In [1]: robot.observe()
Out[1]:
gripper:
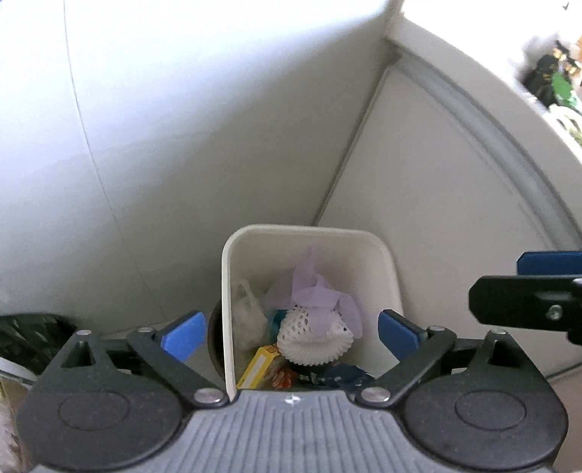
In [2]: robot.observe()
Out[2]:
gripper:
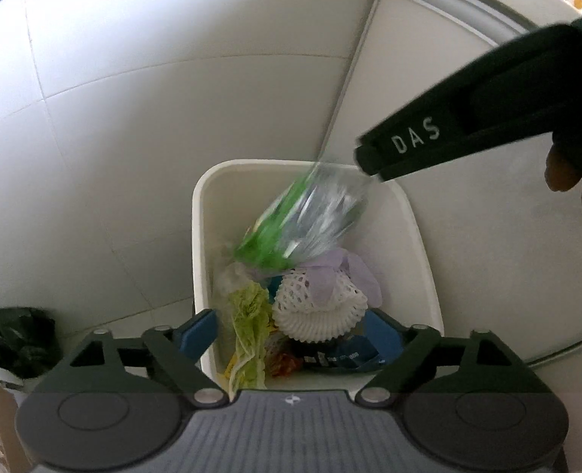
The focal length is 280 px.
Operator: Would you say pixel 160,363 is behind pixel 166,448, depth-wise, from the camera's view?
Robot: yes
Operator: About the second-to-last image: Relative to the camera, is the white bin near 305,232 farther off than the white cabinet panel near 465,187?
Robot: yes
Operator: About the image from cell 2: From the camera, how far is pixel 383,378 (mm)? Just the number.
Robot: 63
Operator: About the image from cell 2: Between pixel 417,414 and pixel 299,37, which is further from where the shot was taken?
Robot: pixel 299,37
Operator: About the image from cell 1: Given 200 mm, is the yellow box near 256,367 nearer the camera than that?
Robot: no
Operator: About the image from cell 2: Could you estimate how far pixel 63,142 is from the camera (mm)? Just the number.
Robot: 216
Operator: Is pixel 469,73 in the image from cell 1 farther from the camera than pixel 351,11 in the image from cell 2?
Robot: no
